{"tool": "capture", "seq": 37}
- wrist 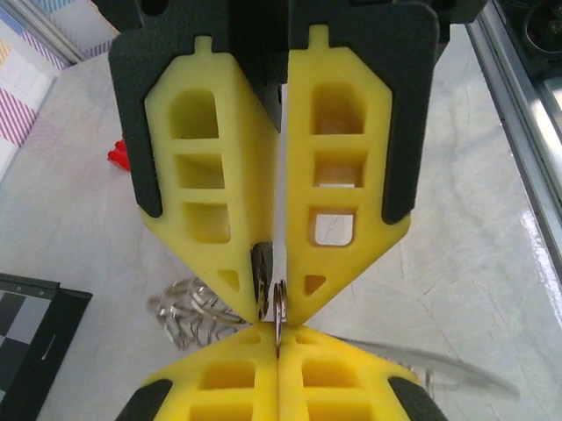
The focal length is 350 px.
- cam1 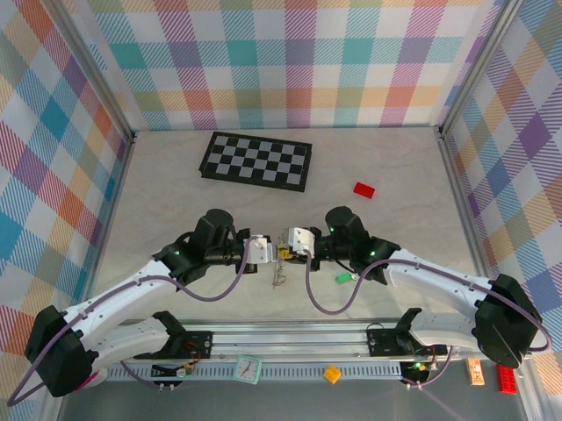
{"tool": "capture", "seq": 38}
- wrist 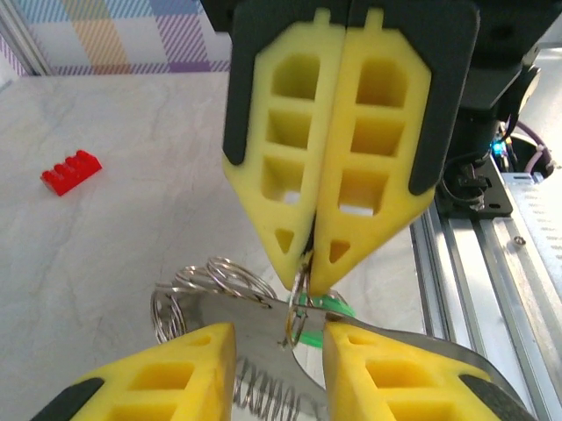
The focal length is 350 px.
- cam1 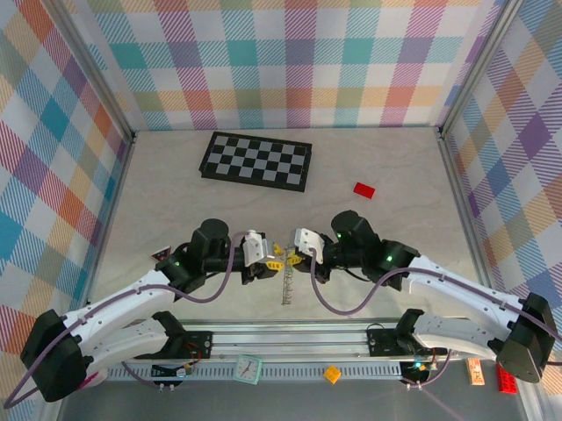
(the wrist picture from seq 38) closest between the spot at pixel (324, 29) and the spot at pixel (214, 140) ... the spot at pixel (324, 29)
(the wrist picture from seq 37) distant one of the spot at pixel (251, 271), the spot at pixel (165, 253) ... the spot at pixel (165, 253)
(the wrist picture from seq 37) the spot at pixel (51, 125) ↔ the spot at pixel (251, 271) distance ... 683 mm
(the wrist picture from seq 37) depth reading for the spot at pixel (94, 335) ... 342 mm
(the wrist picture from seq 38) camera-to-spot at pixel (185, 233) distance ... 368 mm
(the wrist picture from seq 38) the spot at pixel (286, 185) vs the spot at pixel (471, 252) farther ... the spot at pixel (471, 252)
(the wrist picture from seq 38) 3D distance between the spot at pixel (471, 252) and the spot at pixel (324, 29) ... 312 mm
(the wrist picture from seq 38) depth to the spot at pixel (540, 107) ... 471 mm
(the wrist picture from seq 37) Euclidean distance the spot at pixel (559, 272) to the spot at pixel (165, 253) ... 328 mm
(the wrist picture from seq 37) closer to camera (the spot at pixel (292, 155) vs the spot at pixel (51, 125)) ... the spot at pixel (292, 155)
